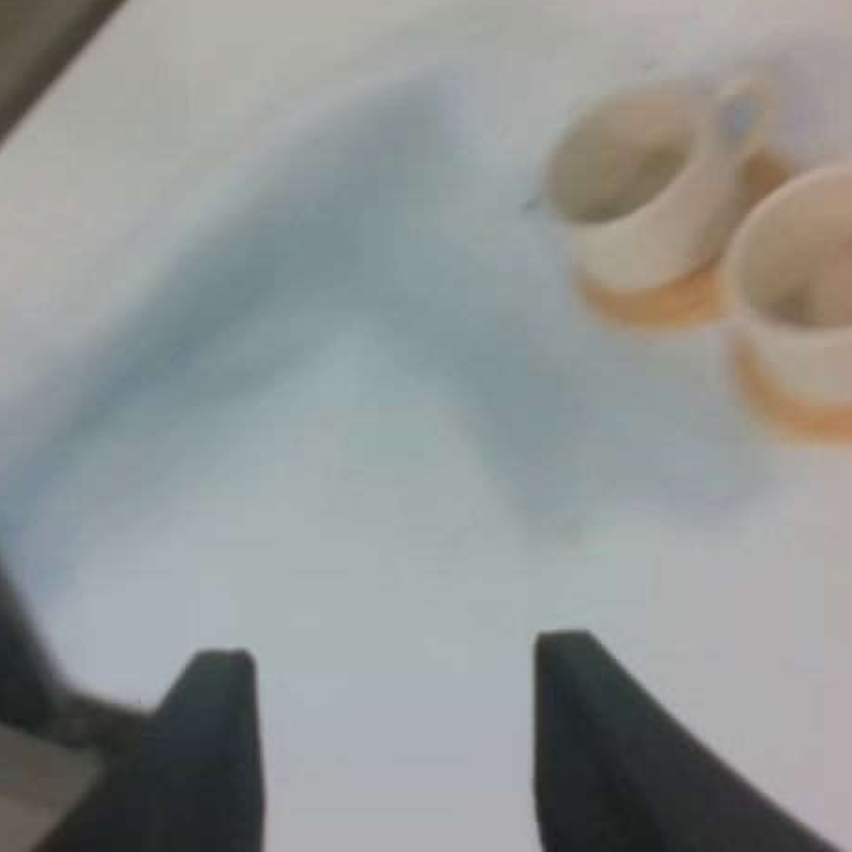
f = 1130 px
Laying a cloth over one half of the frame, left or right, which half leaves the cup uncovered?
left
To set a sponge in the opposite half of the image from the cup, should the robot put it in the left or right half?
left
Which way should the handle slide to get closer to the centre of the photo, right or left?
left
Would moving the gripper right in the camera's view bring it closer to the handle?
yes
